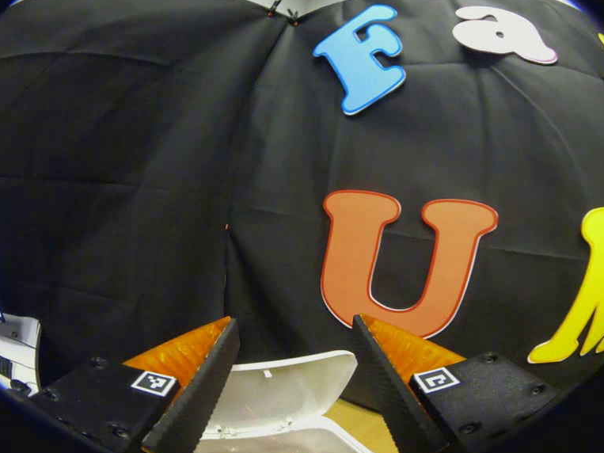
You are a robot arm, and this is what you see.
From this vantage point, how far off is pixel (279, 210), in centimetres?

54.7 centimetres

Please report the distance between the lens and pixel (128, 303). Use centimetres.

49.9 centimetres

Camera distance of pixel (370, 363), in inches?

3.9 inches

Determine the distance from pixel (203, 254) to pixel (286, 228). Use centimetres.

23.9 centimetres

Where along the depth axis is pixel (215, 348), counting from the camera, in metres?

0.103 metres

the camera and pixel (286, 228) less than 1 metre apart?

Yes

